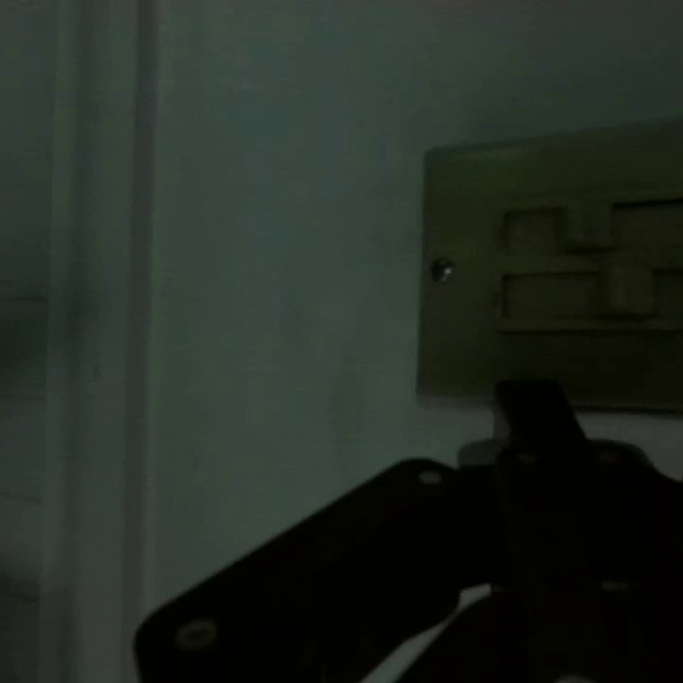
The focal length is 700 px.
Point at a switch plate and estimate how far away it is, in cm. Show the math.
Pixel: (660, 283)
Opposite edges: (661, 410), (669, 120)
Apparent size = sqrt((669 - 661)**2 + (410 - 120)**2) = 290 px
Real size ~ 6.8 cm
Distance = focal length * real size / apparent size = 700 * 6.8 / 290 = 16.4 cm
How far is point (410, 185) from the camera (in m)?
0.239
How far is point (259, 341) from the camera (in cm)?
26.3
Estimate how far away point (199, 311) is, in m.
0.275
